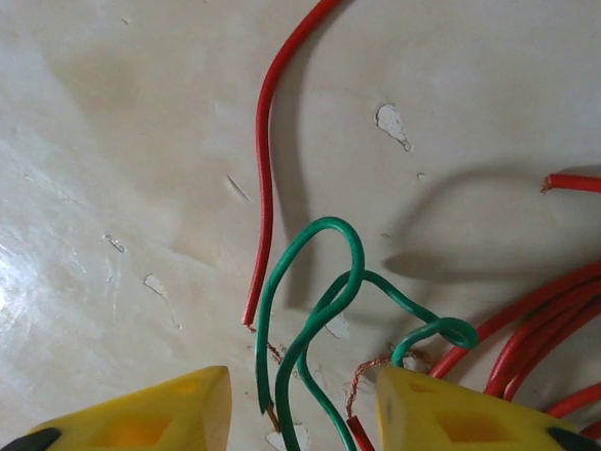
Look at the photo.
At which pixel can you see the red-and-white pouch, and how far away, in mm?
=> I can't tell, because I don't see any red-and-white pouch.
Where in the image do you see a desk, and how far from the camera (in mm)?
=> (97, 137), 114 millimeters
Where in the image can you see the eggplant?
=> I can't tell, because I don't see any eggplant.
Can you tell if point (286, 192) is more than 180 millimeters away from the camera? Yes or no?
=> no
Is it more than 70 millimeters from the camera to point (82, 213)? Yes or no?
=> yes
